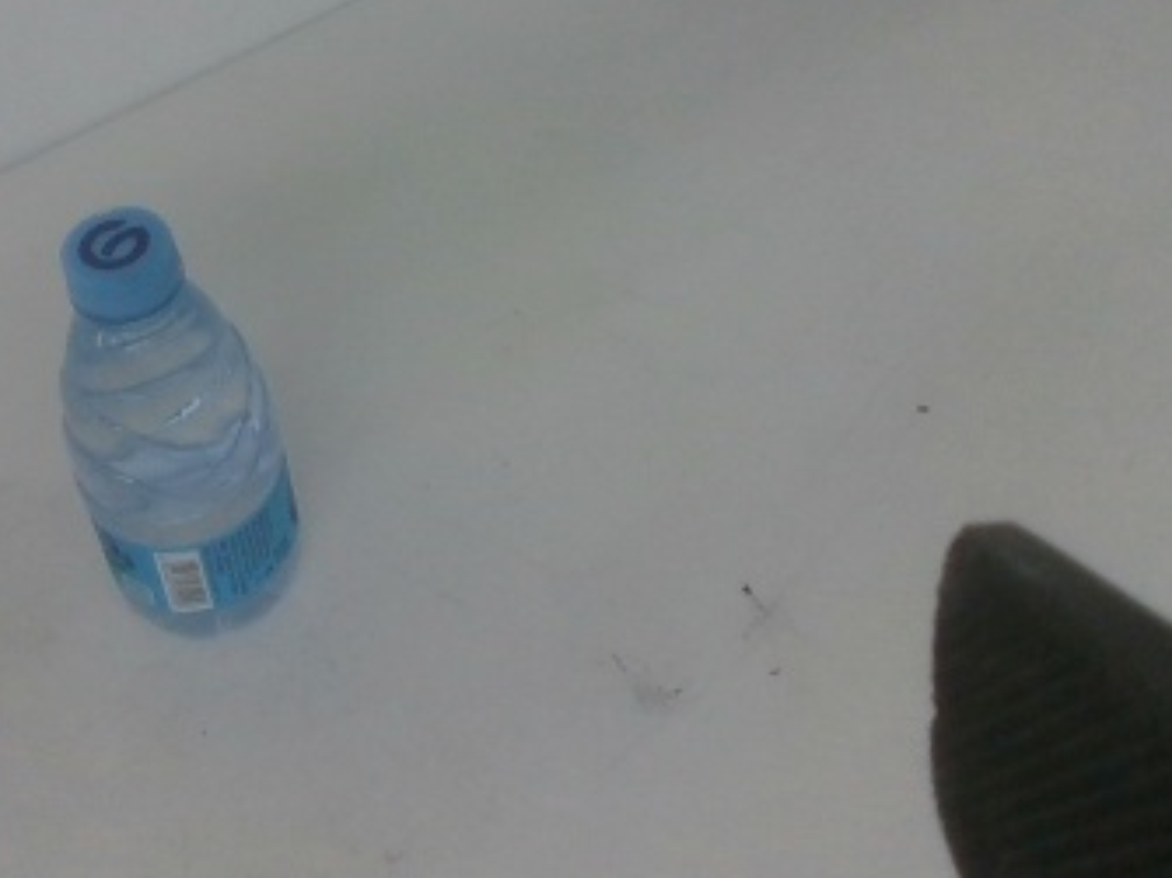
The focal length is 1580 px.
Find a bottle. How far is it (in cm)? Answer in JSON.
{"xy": [166, 400], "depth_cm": 46.2}
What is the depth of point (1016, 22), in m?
0.71
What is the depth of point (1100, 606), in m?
0.10
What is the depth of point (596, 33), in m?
0.74
